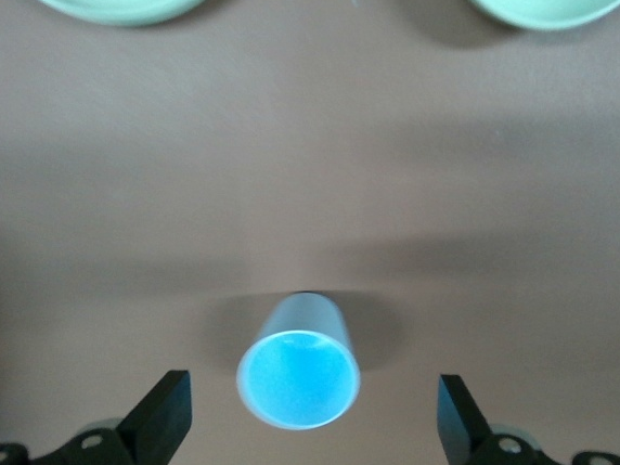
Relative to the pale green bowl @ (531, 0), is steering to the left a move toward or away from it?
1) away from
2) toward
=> 1
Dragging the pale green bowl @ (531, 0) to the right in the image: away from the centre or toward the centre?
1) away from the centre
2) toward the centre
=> 1
